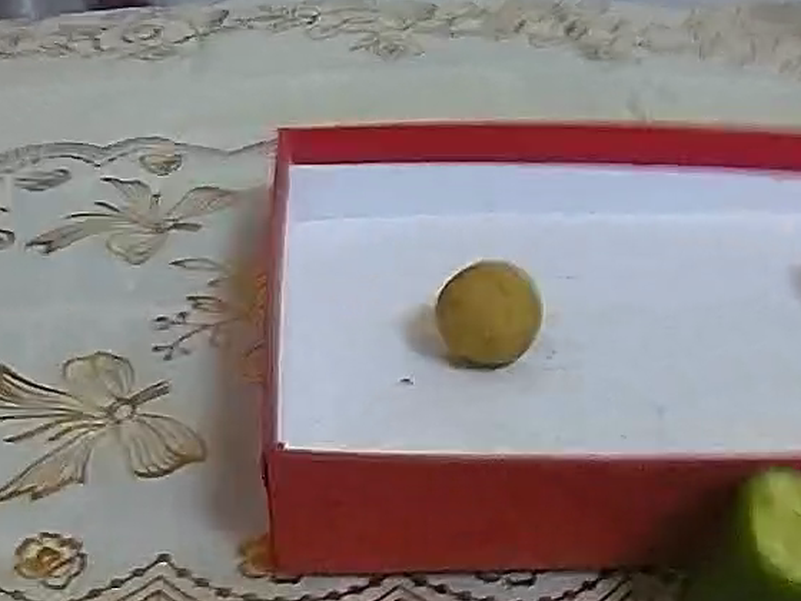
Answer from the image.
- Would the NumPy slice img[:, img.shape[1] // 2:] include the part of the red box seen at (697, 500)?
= yes
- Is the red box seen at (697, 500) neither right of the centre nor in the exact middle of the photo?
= no
